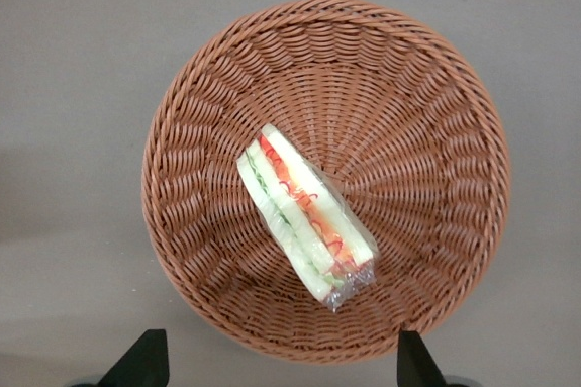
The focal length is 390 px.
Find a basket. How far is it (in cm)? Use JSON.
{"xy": [376, 99], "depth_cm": 33.4}
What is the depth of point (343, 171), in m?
0.346
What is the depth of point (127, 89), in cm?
34.7
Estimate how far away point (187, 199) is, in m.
0.337
